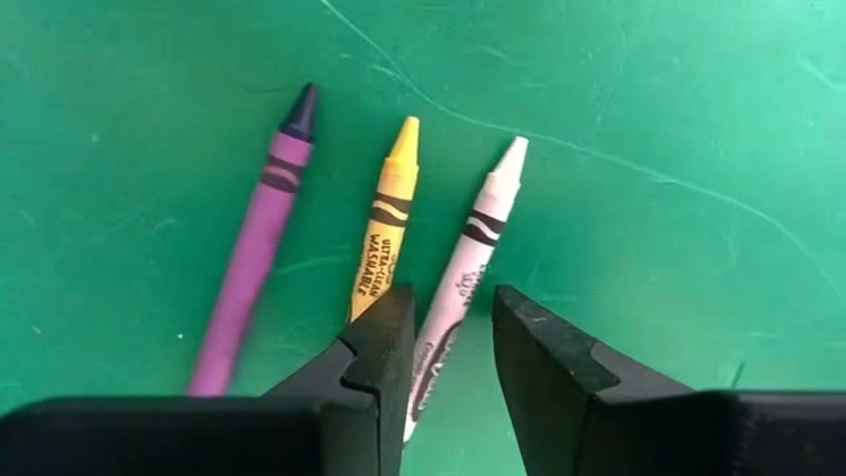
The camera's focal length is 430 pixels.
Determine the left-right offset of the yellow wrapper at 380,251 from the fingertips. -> 20 millimetres left
